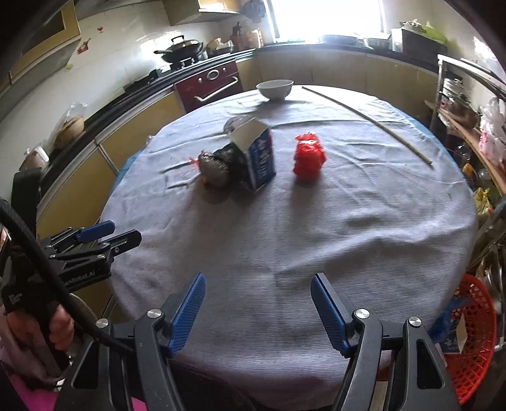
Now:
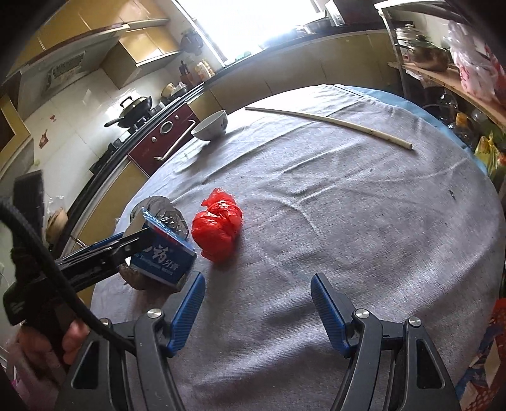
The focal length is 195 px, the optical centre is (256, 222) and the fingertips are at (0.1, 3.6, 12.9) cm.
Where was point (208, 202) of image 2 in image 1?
[303, 139]
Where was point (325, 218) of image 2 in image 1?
[378, 178]
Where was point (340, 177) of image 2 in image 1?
[386, 160]
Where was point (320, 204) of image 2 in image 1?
[375, 170]
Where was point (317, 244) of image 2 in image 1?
[374, 189]
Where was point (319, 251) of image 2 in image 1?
[376, 193]
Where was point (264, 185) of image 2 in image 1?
[333, 146]
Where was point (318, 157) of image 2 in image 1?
[372, 144]
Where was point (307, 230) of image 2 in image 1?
[368, 180]
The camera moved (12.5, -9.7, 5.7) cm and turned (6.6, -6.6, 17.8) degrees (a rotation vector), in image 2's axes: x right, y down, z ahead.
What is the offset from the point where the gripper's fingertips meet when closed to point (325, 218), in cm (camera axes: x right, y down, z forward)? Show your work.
In image 1: (378, 178)
Lens distortion: too large to triangulate
Depth by eye ≈ 18.7 cm
Right of the camera ≈ 7.0 cm
Down from the camera ≈ -0.5 cm
Offset = (right, down, depth) − fingertips = (7.0, -0.5, 18.7) − (0.1, 3.6, 12.9) = (6.9, -4.1, 5.8) cm
Between the fingers? no
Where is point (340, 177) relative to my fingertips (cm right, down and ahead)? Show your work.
In image 1: (386, 160)
Lens distortion: too large to triangulate
Depth by eye ≈ 21.0 cm
Right of the camera ≈ 9.9 cm
Down from the camera ≈ -5.4 cm
Offset = (right, down, depth) − fingertips = (9.9, -5.4, 21.0) − (0.1, 3.6, 12.9) = (9.8, -9.0, 8.1) cm
Between the fingers? no
